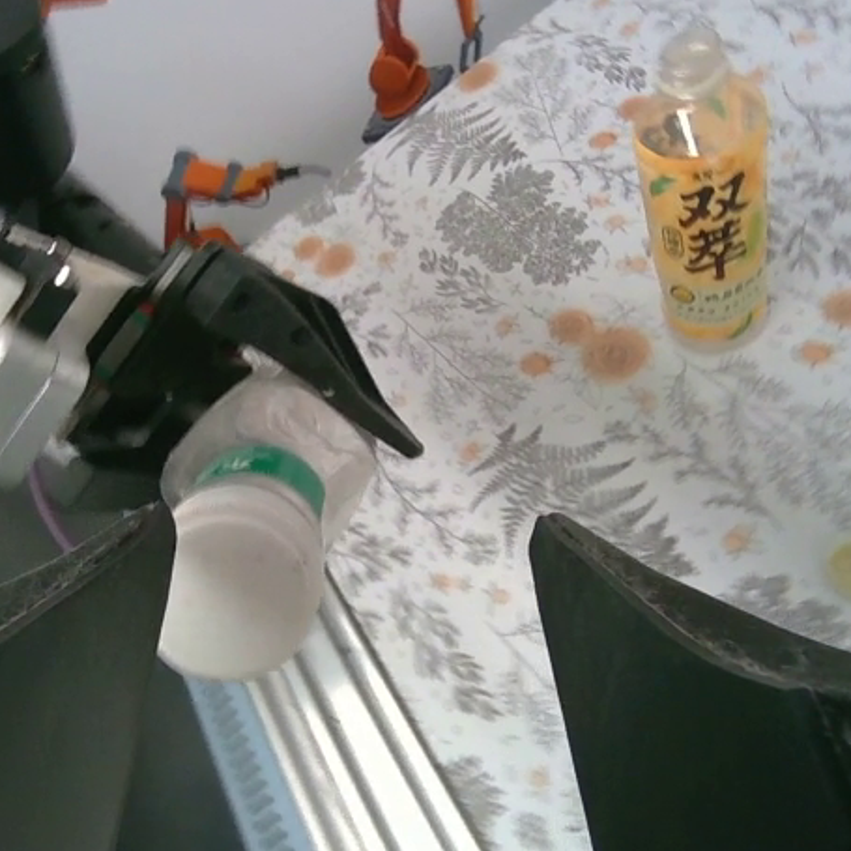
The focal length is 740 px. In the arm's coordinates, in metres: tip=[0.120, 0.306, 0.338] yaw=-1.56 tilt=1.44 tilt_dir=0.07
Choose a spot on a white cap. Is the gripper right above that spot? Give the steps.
White cap: pixel (245, 595)
Spot straight below the gripper: (610, 753)
Offset right in the picture ≈ -0.026 m
Offset up in the picture ≈ -0.010 m, after correcting for the viewing angle (in raw pixels, the point is above the landing spot)
Picture right, in the arm's axes = (cos(yaw), sin(yaw)) = (cos(-1.56), sin(-1.56)) = (0.011, -1.000)
Picture up, in the arm's axes = (-sin(yaw), cos(yaw)) = (1.000, 0.011)
Move = offset right · picture right + offset up · picture up = -0.026 · (0.011, -1.000) + (-0.010) · (1.000, 0.011) = (-0.010, 0.026) m
Goal = tip + move = (0.120, 0.306) + (-0.010, 0.026) = (0.110, 0.332) m
Distance to move = √((-0.010)² + 0.026²) = 0.028 m
Lined up (within 0.02 m)? 0.028 ≥ 0.02, so no
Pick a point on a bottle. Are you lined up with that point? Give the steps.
Bottle: pixel (702, 128)
Spot straight below the gripper: (610, 753)
Offset right in the picture ≈ 0.114 m
Offset up in the picture ≈ 0.243 m
Picture right, in the arm's axes = (cos(yaw), sin(yaw)) = (cos(-1.56), sin(-1.56)) = (0.011, -1.000)
Picture up, in the arm's axes = (-sin(yaw), cos(yaw)) = (1.000, 0.011)
Move = offset right · picture right + offset up · picture up = 0.114 · (0.011, -1.000) + 0.243 · (1.000, 0.011) = (0.244, -0.111) m
Goal = tip + move = (0.120, 0.306) + (0.244, -0.111) = (0.364, 0.195) m
Distance to move = √(0.244² + (-0.111)²) = 0.268 m
Lined up (within 0.02 m)? 0.268 ≥ 0.02, so no
